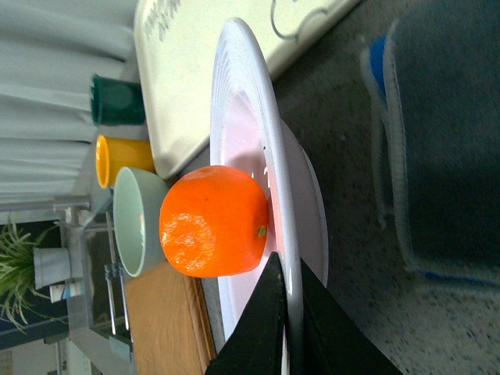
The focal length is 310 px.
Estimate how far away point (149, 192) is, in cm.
35.3
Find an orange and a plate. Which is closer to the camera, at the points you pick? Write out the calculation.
Orange: at (214, 208), depth ≈ 15.4 cm
Plate: at (251, 140), depth ≈ 20.2 cm
Compare the depths: 15.4 < 20.2
Closer to the camera: orange
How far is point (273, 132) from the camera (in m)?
0.082
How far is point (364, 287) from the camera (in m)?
0.180
